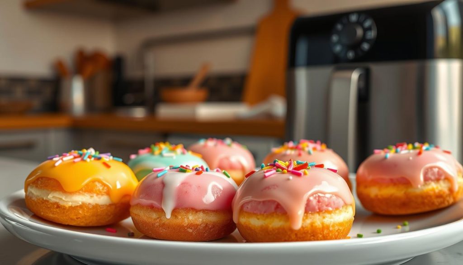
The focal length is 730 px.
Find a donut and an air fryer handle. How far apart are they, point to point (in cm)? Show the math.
Donut: pixel (293, 204), depth ≈ 47.9 cm
Air fryer handle: pixel (344, 113), depth ≈ 89.4 cm
Offset across the image ≈ 12.0 cm
Depth offset = 89.4 - 47.9 = 41.5 cm
Distance = √(offset across the image² + depth offset²) = √(12.0² + 41.5²) = 43.2 cm
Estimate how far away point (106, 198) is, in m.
0.536
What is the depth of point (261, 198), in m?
0.487
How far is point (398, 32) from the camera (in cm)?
86.6
